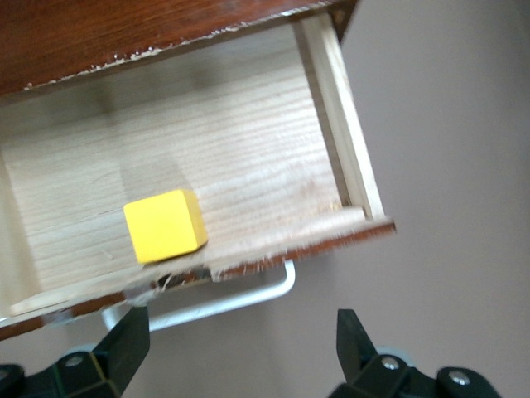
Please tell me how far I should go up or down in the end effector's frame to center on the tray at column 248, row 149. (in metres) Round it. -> Up: 0.09 m.
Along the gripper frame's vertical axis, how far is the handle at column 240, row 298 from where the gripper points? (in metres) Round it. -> Down: 0.04 m.
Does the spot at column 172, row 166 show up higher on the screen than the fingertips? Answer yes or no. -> Yes.
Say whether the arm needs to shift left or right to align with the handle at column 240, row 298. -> Left.
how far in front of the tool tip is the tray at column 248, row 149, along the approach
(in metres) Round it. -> 0.15 m.
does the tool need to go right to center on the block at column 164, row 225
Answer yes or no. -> No.
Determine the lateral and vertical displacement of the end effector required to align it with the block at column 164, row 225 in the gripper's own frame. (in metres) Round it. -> Left: 0.07 m, up: 0.03 m.
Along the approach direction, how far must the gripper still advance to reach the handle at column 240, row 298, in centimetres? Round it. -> 11 cm.
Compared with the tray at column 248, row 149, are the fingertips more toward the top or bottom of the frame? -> Bottom.
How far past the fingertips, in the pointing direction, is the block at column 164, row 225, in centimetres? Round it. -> 9 cm.
